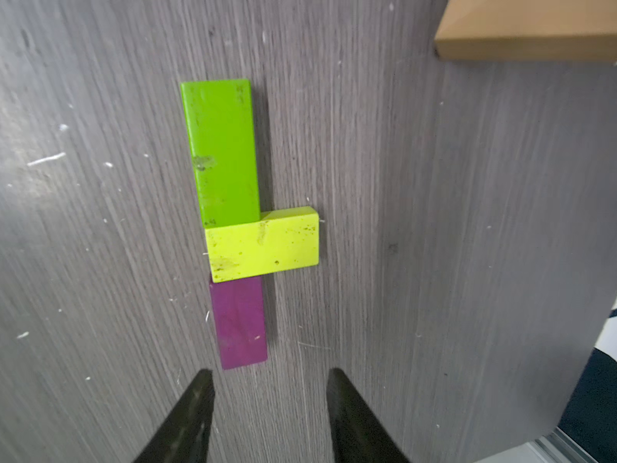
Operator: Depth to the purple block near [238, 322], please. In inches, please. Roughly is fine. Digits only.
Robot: 6
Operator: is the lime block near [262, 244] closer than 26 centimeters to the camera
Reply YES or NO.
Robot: YES
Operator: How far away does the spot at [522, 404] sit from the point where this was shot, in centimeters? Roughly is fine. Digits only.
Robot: 30
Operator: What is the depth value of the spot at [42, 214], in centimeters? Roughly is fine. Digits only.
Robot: 11
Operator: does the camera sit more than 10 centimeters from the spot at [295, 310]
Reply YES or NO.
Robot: YES
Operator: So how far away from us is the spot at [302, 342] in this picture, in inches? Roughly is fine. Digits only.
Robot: 7
